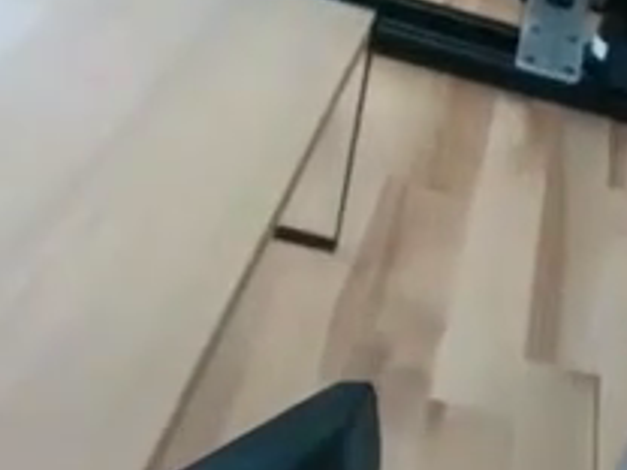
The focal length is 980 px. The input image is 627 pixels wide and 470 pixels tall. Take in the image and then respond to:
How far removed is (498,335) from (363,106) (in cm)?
22.4

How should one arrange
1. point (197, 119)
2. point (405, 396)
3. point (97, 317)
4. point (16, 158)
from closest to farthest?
point (97, 317)
point (16, 158)
point (197, 119)
point (405, 396)

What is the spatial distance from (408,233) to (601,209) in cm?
14.1

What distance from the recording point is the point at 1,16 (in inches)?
16.76

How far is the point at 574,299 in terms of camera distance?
1.825 feet

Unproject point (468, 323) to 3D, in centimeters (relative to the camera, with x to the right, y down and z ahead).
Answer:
(8.5, 4.9, 53.3)

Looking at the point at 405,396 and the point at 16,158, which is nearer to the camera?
the point at 16,158

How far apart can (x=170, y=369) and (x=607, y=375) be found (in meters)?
0.30

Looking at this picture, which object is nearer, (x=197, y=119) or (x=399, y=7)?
(x=197, y=119)

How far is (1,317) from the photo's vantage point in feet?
0.98

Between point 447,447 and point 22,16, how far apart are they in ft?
0.84

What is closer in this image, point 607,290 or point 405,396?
point 405,396

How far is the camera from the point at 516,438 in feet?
1.55

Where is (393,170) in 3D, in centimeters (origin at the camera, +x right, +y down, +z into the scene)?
(5.3, -4.1, 63.5)

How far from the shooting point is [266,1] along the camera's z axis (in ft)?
1.54

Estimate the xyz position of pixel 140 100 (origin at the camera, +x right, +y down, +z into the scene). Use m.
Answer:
(-0.061, -0.049, 0.392)

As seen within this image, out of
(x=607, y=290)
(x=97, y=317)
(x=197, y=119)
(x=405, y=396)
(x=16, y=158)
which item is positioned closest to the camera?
(x=97, y=317)

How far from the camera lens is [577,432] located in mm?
479

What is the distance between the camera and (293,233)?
57.4cm

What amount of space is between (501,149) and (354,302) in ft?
0.64

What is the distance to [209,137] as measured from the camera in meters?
0.38

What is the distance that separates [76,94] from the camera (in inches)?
15.35

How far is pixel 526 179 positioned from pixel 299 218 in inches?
6.42
